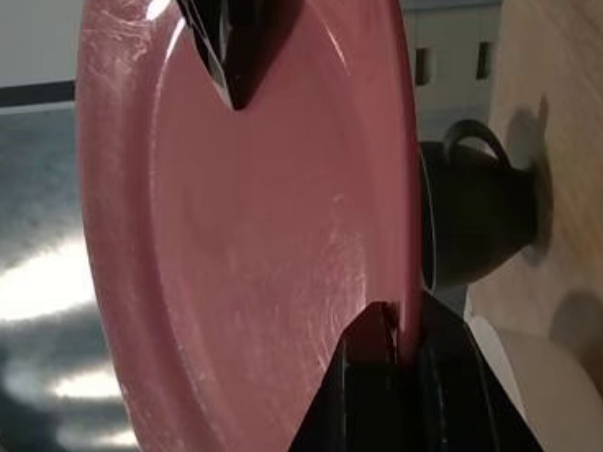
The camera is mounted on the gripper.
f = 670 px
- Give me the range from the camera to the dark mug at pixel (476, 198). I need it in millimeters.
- 360 mm
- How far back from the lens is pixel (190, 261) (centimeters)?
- 20.4 cm
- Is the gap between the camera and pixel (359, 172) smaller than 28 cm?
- Yes
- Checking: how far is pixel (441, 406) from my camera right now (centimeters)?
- 7.6 cm
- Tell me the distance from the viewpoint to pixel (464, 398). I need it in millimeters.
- 77 mm
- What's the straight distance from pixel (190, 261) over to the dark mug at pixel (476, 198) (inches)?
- 8.0 in
